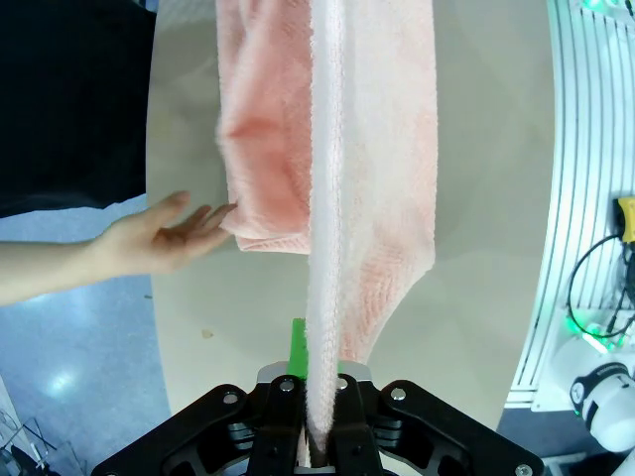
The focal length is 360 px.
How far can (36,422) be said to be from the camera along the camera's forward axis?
218.2cm

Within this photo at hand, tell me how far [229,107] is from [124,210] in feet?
4.58

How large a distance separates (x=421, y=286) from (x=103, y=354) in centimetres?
198.9

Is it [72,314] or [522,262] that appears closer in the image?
[522,262]

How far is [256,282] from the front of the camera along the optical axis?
1.708 feet

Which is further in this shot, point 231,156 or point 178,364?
point 178,364

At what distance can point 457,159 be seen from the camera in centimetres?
43.3

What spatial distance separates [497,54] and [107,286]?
1.90 meters

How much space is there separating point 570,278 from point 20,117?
890mm

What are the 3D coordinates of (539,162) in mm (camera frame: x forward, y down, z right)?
(411, -110, 299)

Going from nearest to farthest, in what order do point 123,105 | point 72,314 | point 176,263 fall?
point 176,263 → point 123,105 → point 72,314

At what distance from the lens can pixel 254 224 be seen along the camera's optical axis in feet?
1.37

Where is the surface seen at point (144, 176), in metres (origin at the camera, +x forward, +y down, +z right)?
(0.591, -0.122, -0.310)

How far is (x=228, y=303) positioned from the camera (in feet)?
1.76

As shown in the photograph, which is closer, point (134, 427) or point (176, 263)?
point (176, 263)

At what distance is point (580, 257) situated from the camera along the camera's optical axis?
0.55m

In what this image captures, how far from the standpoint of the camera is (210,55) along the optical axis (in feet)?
1.52

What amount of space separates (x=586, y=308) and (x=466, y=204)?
15.82 inches

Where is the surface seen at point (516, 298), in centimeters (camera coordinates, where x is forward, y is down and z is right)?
(45.4, 7.8, 28.4)

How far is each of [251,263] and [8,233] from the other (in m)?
2.37

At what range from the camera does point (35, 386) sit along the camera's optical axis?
2.04 metres

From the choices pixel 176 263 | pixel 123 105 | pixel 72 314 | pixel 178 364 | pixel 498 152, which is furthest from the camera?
pixel 72 314

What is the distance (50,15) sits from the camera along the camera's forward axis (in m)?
0.28
